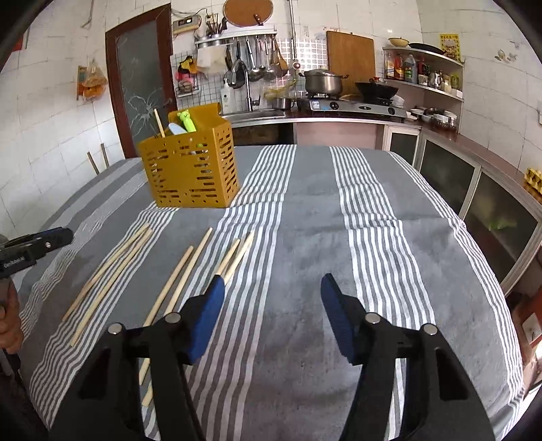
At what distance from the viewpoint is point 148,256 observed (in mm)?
253

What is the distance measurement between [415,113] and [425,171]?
24.68 inches

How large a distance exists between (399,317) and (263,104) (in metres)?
1.553

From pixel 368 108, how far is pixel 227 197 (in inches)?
46.21

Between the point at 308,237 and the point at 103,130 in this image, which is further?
the point at 103,130

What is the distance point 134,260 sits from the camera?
248mm

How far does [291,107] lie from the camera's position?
1.355 meters

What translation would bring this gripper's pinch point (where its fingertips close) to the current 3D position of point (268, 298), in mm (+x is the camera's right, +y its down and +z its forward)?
(-4, 37, 67)

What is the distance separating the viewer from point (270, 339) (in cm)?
16.0

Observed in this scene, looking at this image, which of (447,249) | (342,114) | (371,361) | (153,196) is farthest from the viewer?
(342,114)

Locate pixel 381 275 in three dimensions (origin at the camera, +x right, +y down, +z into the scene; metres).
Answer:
(0.120, 0.058, 0.201)

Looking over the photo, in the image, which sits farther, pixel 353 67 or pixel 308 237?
pixel 353 67

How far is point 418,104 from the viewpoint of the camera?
141.4cm

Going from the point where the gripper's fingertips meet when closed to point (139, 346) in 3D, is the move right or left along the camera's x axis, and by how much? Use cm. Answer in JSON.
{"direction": "left", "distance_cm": 5.1}

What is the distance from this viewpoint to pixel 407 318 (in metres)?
0.155

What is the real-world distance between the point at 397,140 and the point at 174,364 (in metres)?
1.485

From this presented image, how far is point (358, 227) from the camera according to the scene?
266 millimetres

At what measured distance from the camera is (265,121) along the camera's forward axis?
99.9 centimetres

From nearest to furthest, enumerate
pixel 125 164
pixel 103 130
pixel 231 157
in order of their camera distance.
pixel 231 157
pixel 125 164
pixel 103 130

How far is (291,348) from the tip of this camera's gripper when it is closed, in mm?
73

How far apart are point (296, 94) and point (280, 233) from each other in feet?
4.891

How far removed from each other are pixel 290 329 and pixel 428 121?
73.25 inches

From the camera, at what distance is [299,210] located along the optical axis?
0.305 meters

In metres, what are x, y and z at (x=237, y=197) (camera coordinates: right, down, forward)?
(-0.058, -0.044, 0.358)

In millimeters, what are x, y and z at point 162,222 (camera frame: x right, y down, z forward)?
(-181, -1, 311)

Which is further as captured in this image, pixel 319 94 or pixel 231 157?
pixel 319 94

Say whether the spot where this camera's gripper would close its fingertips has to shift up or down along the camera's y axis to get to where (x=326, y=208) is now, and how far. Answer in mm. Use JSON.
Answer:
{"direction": "up", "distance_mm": 59}
